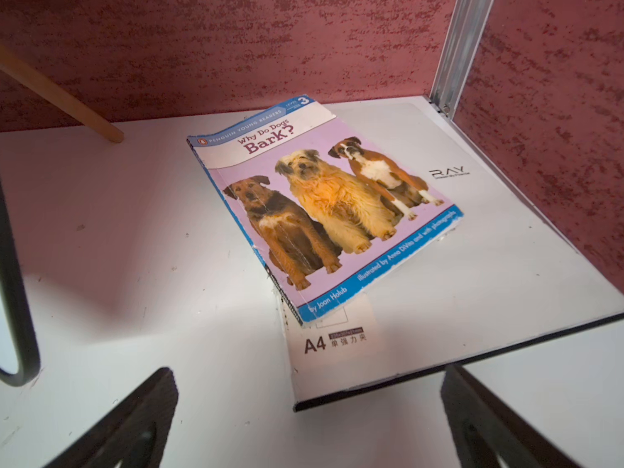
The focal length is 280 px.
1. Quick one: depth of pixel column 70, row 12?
roughly 0.308 meters
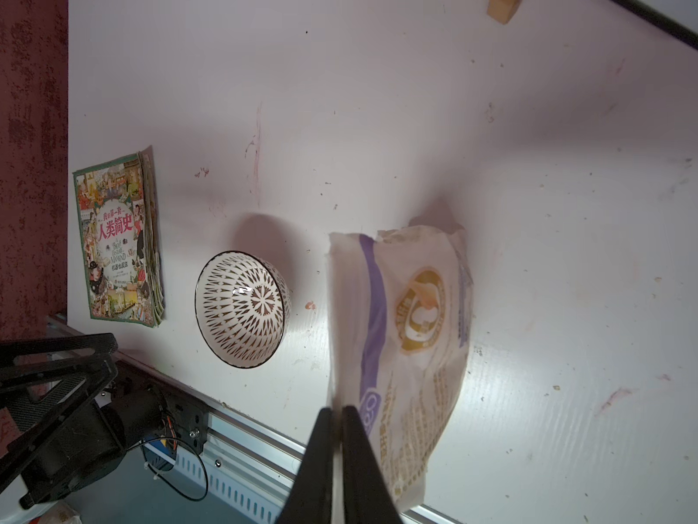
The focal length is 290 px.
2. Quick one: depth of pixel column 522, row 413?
roughly 0.268 meters
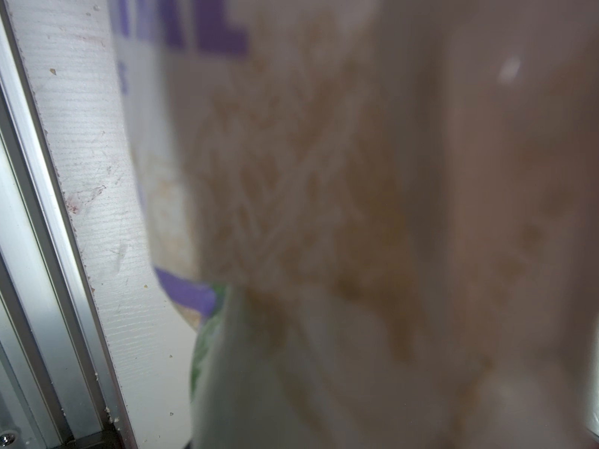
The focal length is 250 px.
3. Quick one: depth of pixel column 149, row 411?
roughly 0.241 meters
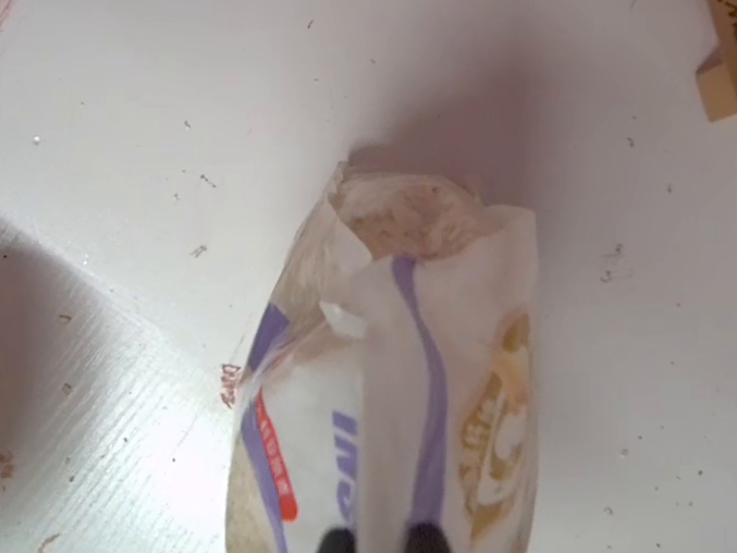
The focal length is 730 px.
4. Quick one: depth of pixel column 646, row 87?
roughly 0.272 meters
